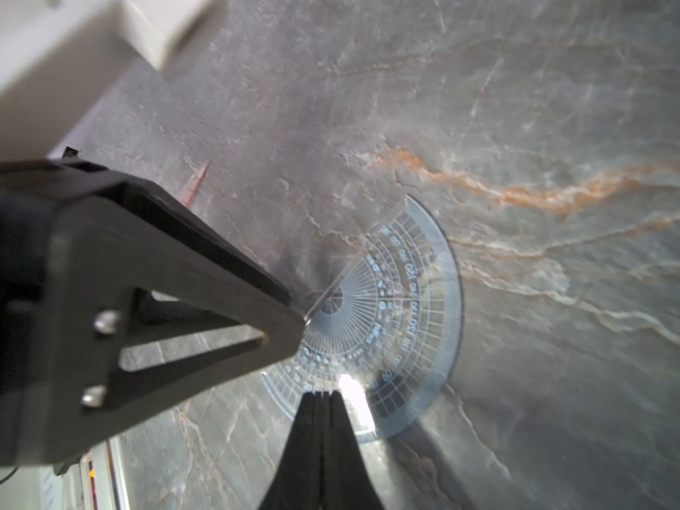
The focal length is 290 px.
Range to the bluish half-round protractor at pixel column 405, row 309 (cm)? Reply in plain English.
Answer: Looking through the camera, the bluish half-round protractor at pixel column 405, row 309 is about 11.3 cm away.
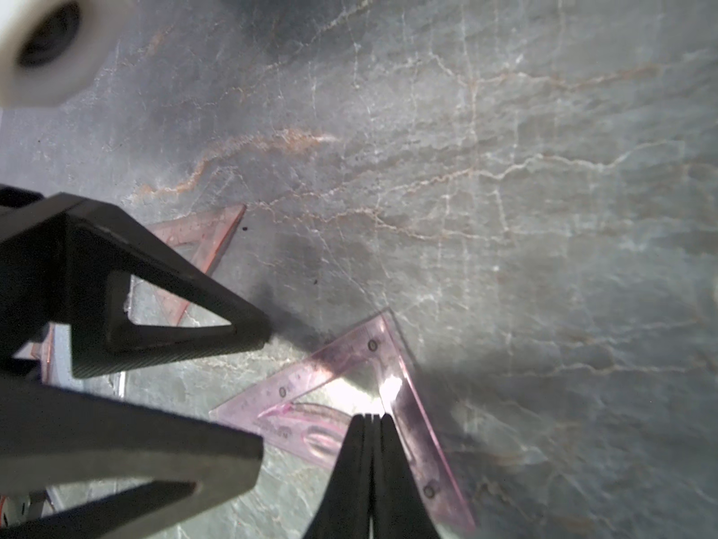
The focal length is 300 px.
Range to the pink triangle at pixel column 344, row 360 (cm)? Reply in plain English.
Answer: Looking through the camera, the pink triangle at pixel column 344, row 360 is about 12.3 cm away.
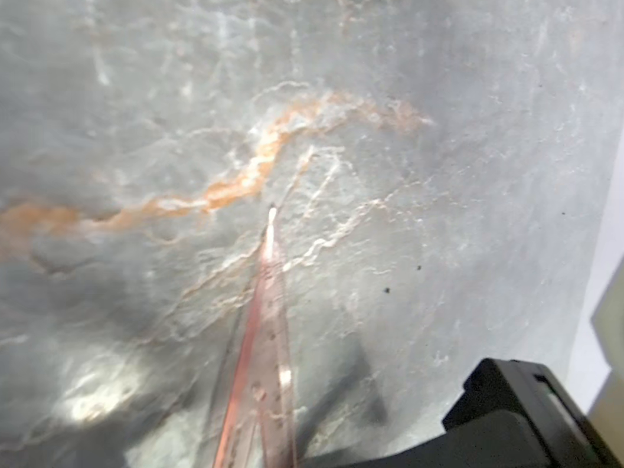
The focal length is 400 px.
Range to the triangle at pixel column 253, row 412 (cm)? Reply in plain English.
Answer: Looking through the camera, the triangle at pixel column 253, row 412 is about 11.7 cm away.
